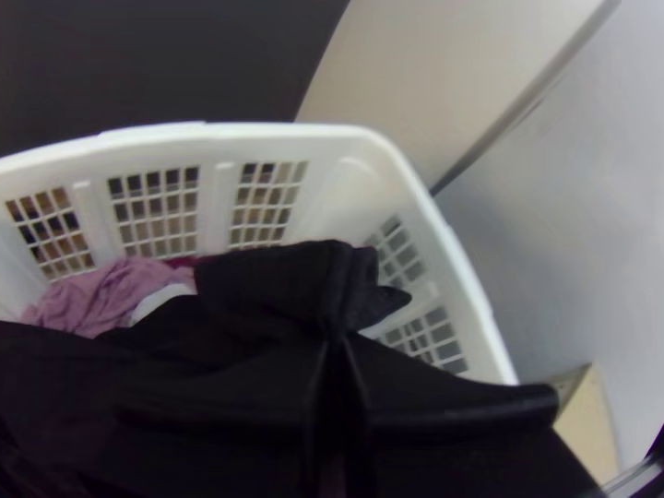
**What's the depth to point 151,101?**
0.722 meters

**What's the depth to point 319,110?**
0.894 meters

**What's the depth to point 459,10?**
0.435 meters

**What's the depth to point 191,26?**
0.576 meters

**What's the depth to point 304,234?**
0.467 meters

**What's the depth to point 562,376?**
0.385 meters

